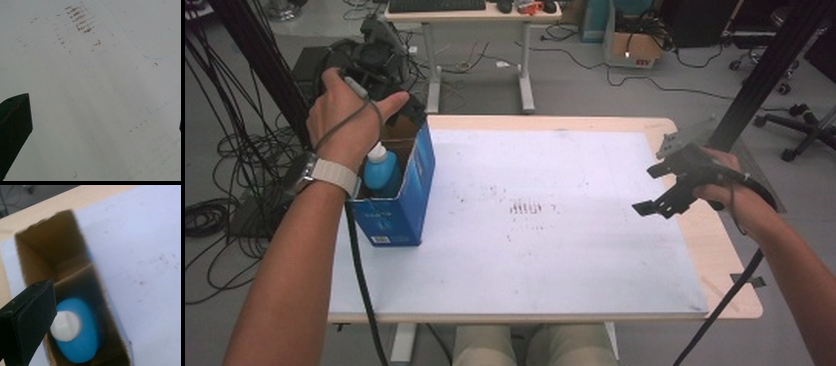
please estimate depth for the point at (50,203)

That's 18.4 inches.

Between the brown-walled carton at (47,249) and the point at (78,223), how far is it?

It's about 5.4 inches.

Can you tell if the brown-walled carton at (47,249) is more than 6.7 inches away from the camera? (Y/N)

Y.

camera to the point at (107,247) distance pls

15.9 inches.

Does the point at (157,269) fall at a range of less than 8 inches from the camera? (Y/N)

N.

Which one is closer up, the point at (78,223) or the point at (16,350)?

The point at (16,350), by the look of it.

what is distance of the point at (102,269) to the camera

The point at (102,269) sits about 15.5 inches away.

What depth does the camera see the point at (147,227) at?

It's about 15.8 inches away.

